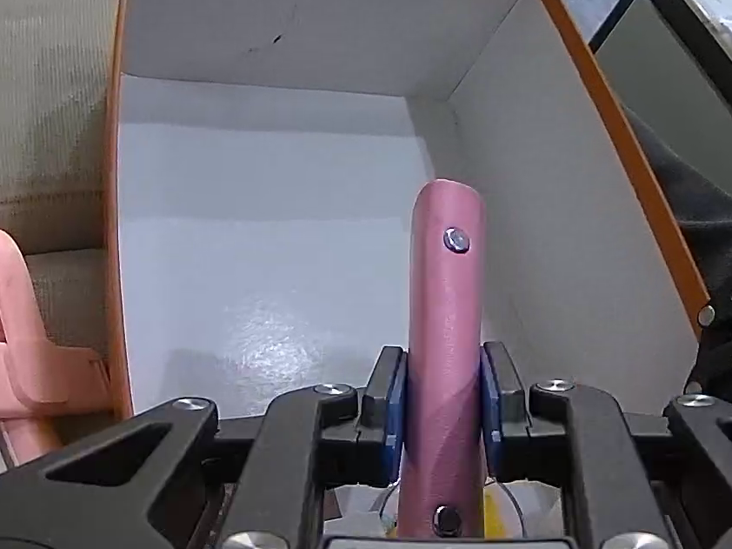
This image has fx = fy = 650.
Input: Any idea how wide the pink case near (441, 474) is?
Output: 1.5 cm
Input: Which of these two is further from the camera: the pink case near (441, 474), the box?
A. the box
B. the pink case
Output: A.
